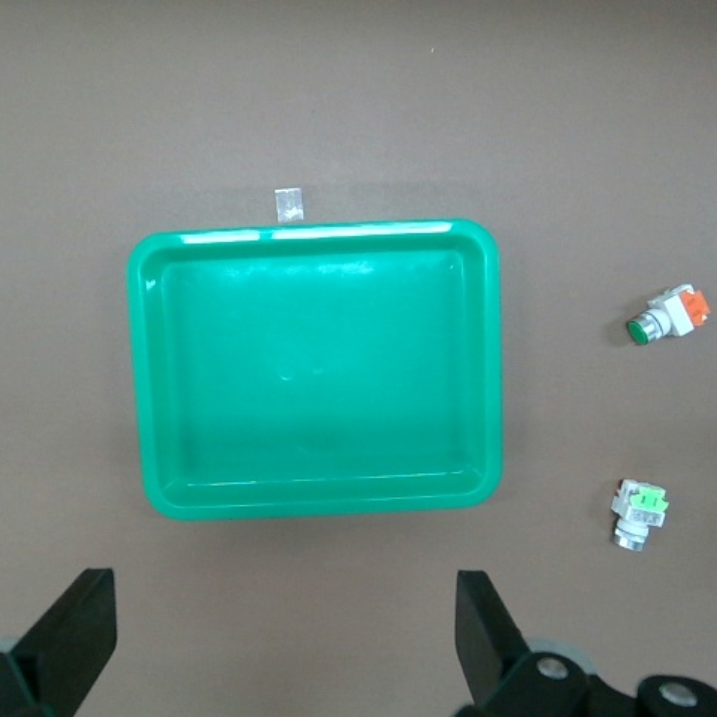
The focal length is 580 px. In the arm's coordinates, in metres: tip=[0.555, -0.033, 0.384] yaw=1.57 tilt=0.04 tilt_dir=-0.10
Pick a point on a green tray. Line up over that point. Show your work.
Green tray: at (312, 375)
Going straight down, the gripper lands at: (315, 379)
Offset right in the image ≈ -0.003 m
Offset up in the image ≈ 0.004 m
Image right, in the arm's axes = (cos(yaw), sin(yaw)) = (cos(1.57), sin(1.57)) = (0.001, 1.000)
Image up, in the arm's axes = (-sin(yaw), cos(yaw)) = (-1.000, 0.001)
Move = offset right · image right + offset up · image up = -0.003 · (0.001, 1.000) + 0.004 · (-1.000, 0.001) = (-0.004, -0.003) m
Goal = tip + move = (0.555, -0.033) + (-0.004, -0.003) = (0.551, -0.036) m
Distance to move = √((-0.004)² + (-0.003)²) = 0.005 m
Lined up to begin with (within 0.02 m)? 0.005 < 0.02, so yes
